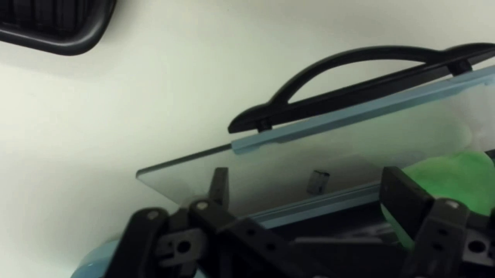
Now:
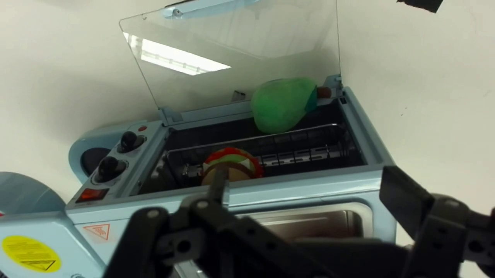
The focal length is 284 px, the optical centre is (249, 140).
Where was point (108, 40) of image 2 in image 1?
[134, 117]
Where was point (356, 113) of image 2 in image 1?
out of view
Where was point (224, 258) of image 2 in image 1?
on the gripper
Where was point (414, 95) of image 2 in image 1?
out of view
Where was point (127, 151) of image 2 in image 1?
out of view
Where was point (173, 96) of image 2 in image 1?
hidden
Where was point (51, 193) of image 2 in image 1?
out of view
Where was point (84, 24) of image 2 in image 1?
[100, 98]
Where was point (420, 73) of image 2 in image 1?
out of view
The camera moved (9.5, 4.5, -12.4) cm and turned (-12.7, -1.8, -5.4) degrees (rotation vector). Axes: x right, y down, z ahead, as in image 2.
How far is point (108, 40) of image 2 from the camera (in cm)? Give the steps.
Same point in image 1: (134, 117)
Lens distortion: small
Without the rotation = (134, 117) rotated by (12.7, 1.8, 5.4) degrees = (145, 41)
Disparity in x = 145 − 108 = 37 px
Pixels from centre = 145 − 249 = -104 px
Depth = (focal length × move right − pixels from centre × move ahead) ÷ disparity = (284 × 9.5 − (-104) × (-12.4)) ÷ 37 = (2698 − 1289.6) ÷ 37 = 1408.4 ÷ 37 = 38.1 cm
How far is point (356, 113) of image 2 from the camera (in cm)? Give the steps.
Same point in image 1: out of view, so can't triangulate
Depth by eye ≈ 30.8 cm
